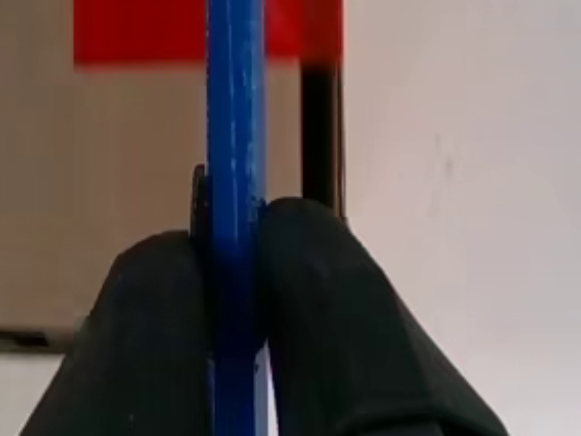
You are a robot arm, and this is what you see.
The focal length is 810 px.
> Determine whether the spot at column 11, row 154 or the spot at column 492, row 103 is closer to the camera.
the spot at column 11, row 154
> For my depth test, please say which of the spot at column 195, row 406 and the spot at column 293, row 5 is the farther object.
the spot at column 293, row 5
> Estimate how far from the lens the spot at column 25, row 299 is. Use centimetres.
about 12.8 cm
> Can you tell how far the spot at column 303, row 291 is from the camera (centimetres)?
about 7.7 cm
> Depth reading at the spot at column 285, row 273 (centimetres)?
about 8.1 cm
